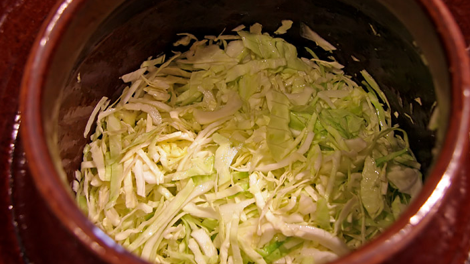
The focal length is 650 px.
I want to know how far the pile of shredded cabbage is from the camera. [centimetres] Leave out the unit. 36.7
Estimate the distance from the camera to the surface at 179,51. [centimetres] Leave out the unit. 39.3
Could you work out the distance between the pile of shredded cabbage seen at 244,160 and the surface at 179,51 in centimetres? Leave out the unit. 8.0
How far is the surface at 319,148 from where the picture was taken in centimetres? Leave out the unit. 36.7
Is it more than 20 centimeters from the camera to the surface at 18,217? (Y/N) Y
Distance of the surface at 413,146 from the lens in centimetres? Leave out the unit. 35.6
